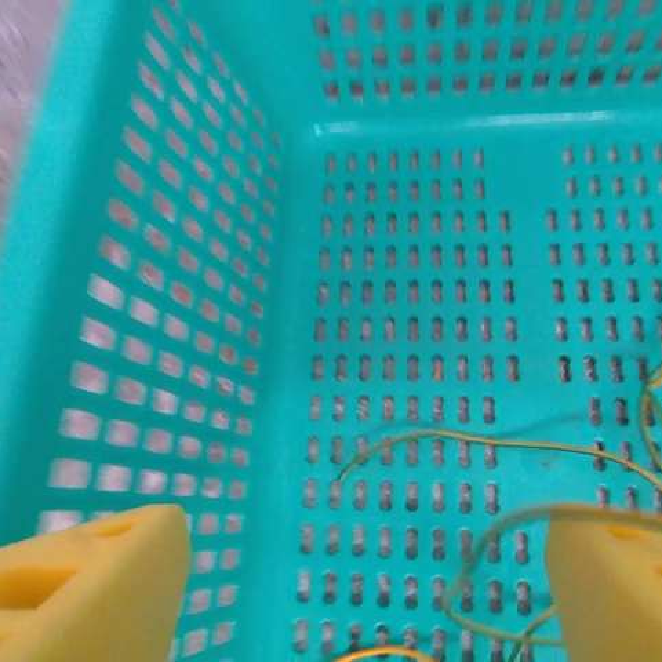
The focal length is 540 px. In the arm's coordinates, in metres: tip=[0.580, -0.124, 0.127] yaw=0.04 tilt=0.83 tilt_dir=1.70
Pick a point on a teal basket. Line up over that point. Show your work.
Teal basket: pixel (174, 305)
Where the gripper would land: (394, 540)
Offset right in the picture ≈ -0.058 m
Offset up in the picture ≈ 0.062 m
Picture right, in the arm's axes = (cos(yaw), sin(yaw)) = (cos(0.04), sin(0.04)) = (0.999, 0.040)
Picture up, in the arm's axes = (-sin(yaw), cos(yaw)) = (-0.040, 0.999)
Move = offset right · picture right + offset up · picture up = -0.058 · (0.999, 0.040) + 0.062 · (-0.040, 0.999) = (-0.060, 0.060) m
New position = tip + move = (0.580, -0.124) + (-0.060, 0.060) = (0.520, -0.064) m
Length of the move = √((-0.060)² + 0.060²) = 0.085 m
Lined up before the move (within 0.02 m)? 0.085 ≥ 0.02, so no
